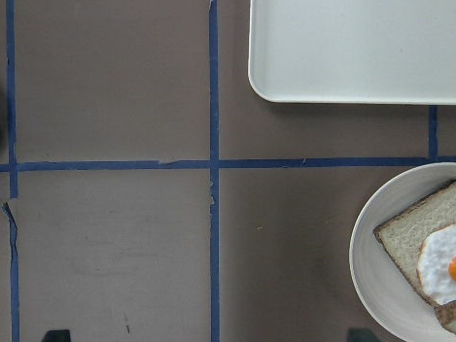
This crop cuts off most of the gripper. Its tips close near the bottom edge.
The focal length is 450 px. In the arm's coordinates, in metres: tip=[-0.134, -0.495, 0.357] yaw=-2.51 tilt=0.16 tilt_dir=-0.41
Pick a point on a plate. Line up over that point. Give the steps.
Plate: at (386, 294)
Where the gripper would land: (209, 235)
Offset right in the picture ≈ 0.196 m
Offset up in the picture ≈ -0.068 m
Picture right, in the arm's axes = (cos(yaw), sin(yaw)) = (cos(-2.51), sin(-2.51)) = (-0.807, -0.590)
Picture up, in the arm's axes = (-sin(yaw), cos(yaw)) = (0.590, -0.807)
Move = offset right × picture right + offset up × picture up = 0.196 × (-0.807, -0.590) + (-0.068) × (0.590, -0.807) = (-0.198, -0.061) m
Target = tip + move = (-0.134, -0.495) + (-0.198, -0.061) = (-0.332, -0.556) m
Length of the move = √((-0.198)² + (-0.061)²) = 0.207 m
Lined up before the move (within 0.02 m)? 0.207 ≥ 0.02, so no
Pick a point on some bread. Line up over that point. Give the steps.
Bread: at (449, 206)
Where the gripper would land: (209, 235)
Offset right in the picture ≈ 0.256 m
Offset up in the picture ≈ 0.030 m
Picture right, in the arm's axes = (cos(yaw), sin(yaw)) = (cos(-2.51), sin(-2.51)) = (-0.807, -0.590)
Picture up, in the arm's axes = (-sin(yaw), cos(yaw)) = (0.590, -0.807)
Move = offset right × picture right + offset up × picture up = 0.256 × (-0.807, -0.590) + 0.030 × (0.590, -0.807) = (-0.189, -0.175) m
Target = tip + move = (-0.134, -0.495) + (-0.189, -0.175) = (-0.323, -0.670) m
Length of the move = √((-0.189)² + (-0.175)²) = 0.258 m
Lined up before the move (within 0.02 m)? 0.258 ≥ 0.02, so no
